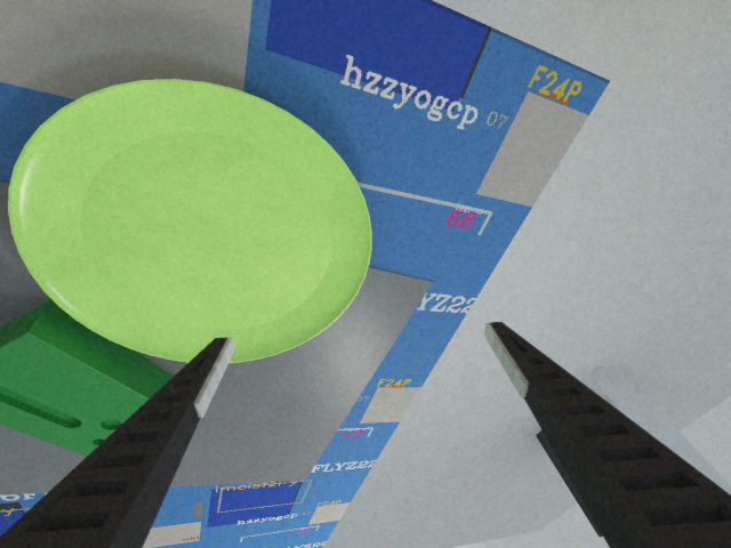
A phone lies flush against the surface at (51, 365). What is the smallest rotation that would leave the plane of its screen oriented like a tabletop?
0 deg.
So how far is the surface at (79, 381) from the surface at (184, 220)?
13.5 centimeters.
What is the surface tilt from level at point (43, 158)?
27 deg.
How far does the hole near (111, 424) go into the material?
0.4 centimeters.
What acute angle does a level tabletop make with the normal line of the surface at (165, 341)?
67 deg.
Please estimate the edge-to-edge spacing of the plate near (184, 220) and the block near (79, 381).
1.0 centimeters.
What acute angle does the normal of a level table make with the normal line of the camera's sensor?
40 deg.
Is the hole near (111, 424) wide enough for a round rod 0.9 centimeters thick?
Yes.
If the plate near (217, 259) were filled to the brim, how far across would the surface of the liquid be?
19.7 centimeters.
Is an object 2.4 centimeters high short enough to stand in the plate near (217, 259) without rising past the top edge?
No.
